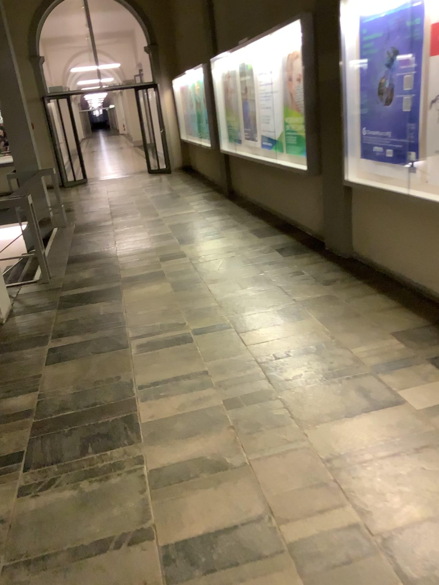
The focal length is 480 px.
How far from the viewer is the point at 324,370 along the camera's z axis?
2846 millimetres

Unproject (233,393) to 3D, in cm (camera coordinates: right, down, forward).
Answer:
(8, 61, 274)

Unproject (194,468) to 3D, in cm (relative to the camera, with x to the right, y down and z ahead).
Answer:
(-11, 83, 219)

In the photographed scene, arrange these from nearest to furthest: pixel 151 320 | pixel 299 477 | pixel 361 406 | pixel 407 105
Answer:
1. pixel 299 477
2. pixel 361 406
3. pixel 407 105
4. pixel 151 320

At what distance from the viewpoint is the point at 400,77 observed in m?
3.34

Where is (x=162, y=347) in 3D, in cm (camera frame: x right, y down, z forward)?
(-39, 43, 337)

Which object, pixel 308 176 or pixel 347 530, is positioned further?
pixel 308 176

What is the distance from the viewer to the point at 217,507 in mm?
1957

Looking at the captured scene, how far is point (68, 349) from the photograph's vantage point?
3498 mm

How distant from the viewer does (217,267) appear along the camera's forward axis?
4.85m

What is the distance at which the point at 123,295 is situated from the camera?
14.5 ft

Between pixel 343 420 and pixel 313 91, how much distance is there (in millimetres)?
3330

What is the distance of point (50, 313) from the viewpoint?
420 centimetres

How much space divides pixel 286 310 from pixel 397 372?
114cm

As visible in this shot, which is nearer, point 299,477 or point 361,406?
point 299,477

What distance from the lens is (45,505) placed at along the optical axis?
2.09 metres

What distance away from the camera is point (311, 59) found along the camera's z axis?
452 centimetres

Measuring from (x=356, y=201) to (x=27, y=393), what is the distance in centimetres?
317

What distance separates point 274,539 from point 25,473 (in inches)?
49.2

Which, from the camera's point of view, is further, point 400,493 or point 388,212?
point 388,212

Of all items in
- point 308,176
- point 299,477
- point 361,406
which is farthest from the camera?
point 308,176

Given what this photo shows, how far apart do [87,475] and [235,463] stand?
27.3 inches

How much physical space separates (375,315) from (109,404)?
1.92 m
